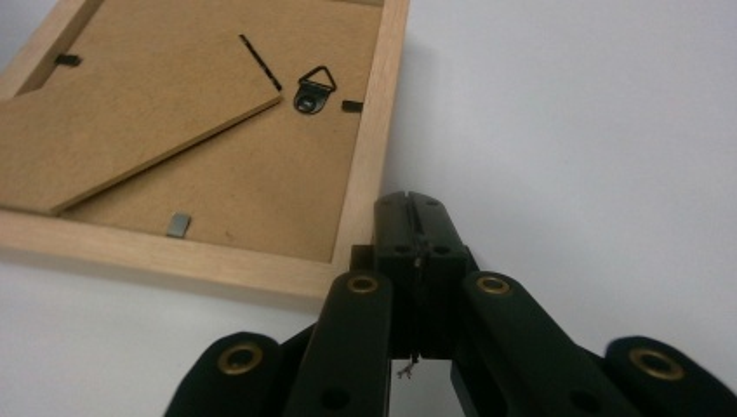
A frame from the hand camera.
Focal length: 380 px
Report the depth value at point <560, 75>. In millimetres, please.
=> 166 mm
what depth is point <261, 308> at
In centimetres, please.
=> 11.7 cm
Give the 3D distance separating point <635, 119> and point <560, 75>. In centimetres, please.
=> 3.5 cm
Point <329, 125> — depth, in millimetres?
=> 102 mm
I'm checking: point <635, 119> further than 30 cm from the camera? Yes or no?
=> no
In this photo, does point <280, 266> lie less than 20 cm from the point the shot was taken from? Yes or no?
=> yes
